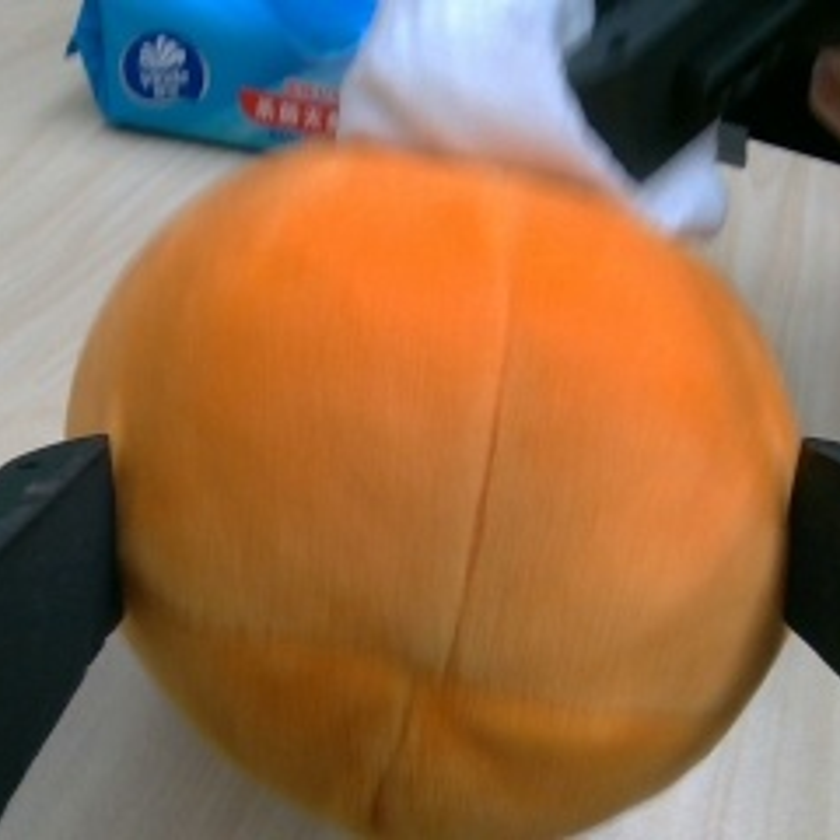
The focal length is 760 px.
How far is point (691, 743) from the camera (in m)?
0.09
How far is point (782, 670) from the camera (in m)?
0.19
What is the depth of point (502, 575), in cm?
7.4
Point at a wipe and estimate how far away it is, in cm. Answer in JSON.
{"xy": [456, 89], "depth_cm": 10.1}
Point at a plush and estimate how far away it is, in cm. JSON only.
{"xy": [428, 390], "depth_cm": 7.4}
